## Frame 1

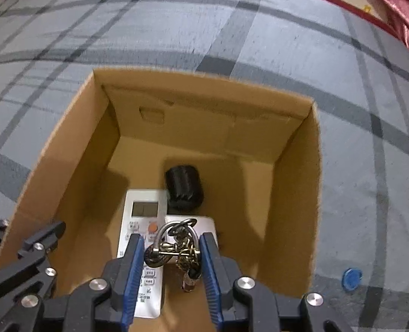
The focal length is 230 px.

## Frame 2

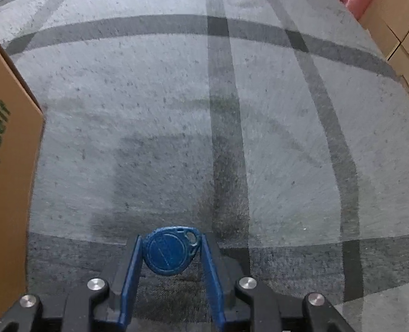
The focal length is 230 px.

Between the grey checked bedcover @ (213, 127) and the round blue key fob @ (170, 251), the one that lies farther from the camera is the grey checked bedcover.
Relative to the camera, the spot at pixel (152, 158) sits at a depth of 7.2 inches.
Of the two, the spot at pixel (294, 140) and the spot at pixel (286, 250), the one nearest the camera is the spot at pixel (286, 250).
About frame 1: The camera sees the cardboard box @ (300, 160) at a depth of 7.8 inches.
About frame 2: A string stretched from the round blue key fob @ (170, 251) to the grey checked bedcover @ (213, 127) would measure 4.7 inches.
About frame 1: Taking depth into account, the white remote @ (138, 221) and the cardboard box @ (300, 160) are 6.7 inches apart.
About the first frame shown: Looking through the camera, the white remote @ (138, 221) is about 9.0 inches away.
